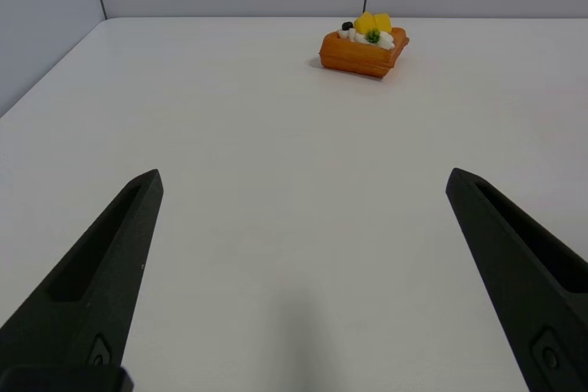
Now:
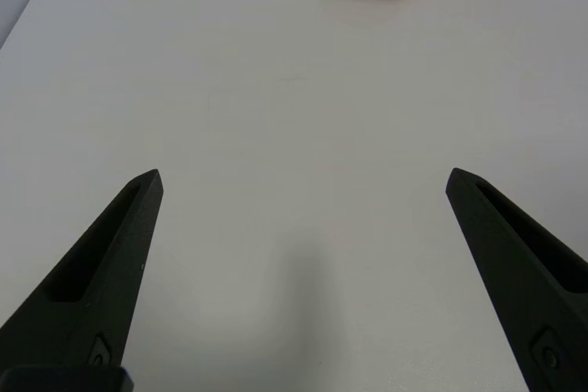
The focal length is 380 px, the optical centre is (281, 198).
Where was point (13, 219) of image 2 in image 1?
[1, 236]
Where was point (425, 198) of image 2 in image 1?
[416, 239]
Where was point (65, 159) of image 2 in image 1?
[65, 187]
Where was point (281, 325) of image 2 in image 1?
[269, 351]
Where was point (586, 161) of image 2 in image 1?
[566, 216]
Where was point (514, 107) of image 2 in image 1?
[495, 169]
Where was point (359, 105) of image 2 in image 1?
[352, 160]
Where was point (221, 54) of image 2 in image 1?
[226, 113]
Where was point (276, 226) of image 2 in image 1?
[269, 257]
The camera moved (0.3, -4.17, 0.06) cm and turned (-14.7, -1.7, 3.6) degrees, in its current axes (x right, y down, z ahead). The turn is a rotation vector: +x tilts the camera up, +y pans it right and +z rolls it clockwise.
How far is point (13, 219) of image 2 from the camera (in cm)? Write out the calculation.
Same point in image 1: (1, 236)
Lens distortion: small
Without the rotation = (1, 236) rotated by (14.7, 1.7, -3.6) degrees = (17, 155)
Disparity in y = 155 - 219 = -64 px
Pixels from centre = 155 - 198 = -43 px
Depth = (focal length · move down - pixels from centre · move ahead) / disparity = (380 · (-4.17) - (-43) · 0.06) / (-64) = (-1584.6 - (-2.58)) / (-64) = -1582.02 / (-64) = 24.7 cm
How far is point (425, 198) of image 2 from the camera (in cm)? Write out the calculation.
Same point in image 1: (416, 239)
Lens distortion: small
Without the rotation = (416, 239) rotated by (14.7, 1.7, -3.6) degrees = (429, 132)
Disparity in y = 132 - 198 = -66 px
Pixels from centre = 132 - 198 = -66 px
Depth = (focal length · move down - pixels from centre · move ahead) / disparity = (380 · (-4.17) - (-66) · 0.06) / (-66) = (-1584.6 - (-3.96)) / (-66) = -1580.64 / (-66) = 23.9 cm
